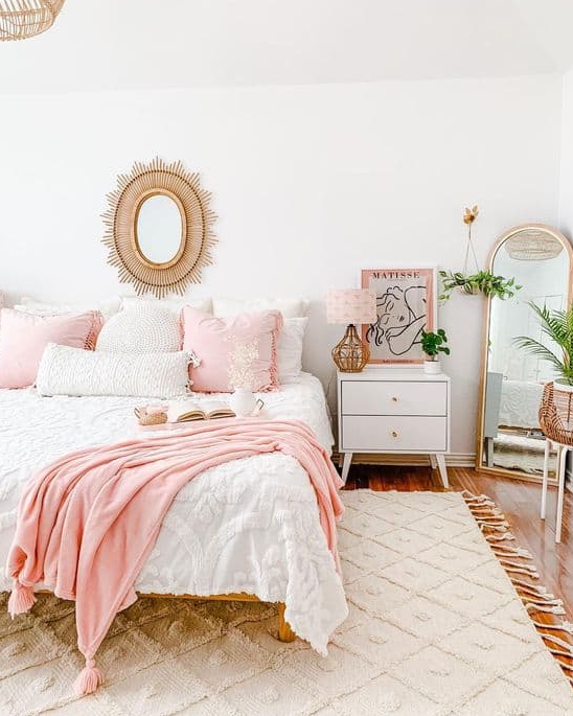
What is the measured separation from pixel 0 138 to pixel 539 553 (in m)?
4.13

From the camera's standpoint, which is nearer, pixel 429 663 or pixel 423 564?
pixel 429 663

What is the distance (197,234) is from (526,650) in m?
2.98

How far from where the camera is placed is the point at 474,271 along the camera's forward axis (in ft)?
11.9

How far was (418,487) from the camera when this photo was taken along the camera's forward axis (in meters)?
3.33

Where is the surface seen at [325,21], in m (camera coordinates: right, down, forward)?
(0.22, -1.89, 3.22)

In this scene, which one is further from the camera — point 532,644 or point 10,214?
point 10,214

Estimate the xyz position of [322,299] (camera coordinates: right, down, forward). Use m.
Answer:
(0.24, -0.38, 3.75)

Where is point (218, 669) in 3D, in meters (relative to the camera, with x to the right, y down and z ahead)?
(-0.21, 0.94, 1.73)

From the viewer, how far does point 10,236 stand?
13.1ft

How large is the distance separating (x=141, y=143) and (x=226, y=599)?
10.2 ft

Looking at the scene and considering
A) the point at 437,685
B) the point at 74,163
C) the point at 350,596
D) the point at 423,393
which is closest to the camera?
the point at 437,685

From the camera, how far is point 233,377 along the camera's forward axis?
3.04 m

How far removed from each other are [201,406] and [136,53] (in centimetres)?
232

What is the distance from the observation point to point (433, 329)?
12.0ft

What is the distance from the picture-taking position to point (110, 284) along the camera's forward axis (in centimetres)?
392

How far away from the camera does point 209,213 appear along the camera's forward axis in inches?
150

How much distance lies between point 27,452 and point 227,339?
1.37 metres

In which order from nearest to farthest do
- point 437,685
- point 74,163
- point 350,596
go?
point 437,685
point 350,596
point 74,163

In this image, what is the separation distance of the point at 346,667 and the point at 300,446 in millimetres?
696

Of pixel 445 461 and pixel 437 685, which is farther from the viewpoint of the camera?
pixel 445 461

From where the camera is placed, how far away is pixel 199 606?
207 cm

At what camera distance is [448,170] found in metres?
3.61
